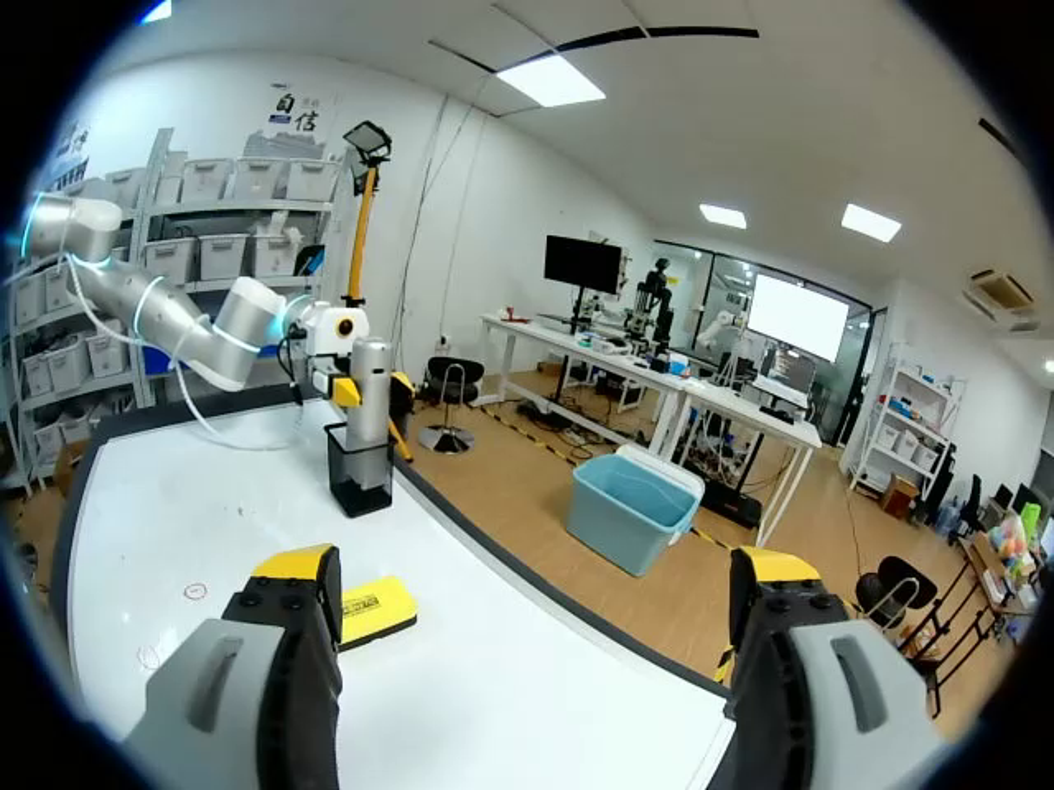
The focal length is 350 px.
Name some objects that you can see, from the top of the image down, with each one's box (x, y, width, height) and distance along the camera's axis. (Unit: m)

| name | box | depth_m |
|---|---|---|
| white storage bin | [287, 158, 52, 44] | 1.260 |
| black monitor | [543, 235, 78, 60] | 2.336 |
| white storage bin | [254, 235, 46, 41] | 1.307 |
| white projection screen | [748, 273, 100, 89] | 1.453 |
| black chair | [418, 357, 66, 97] | 1.883 |
| white desk | [664, 379, 158, 167] | 1.290 |
| black mesh pen holder | [324, 423, 70, 95] | 0.369 |
| blue plastic bin | [567, 454, 133, 122] | 1.324 |

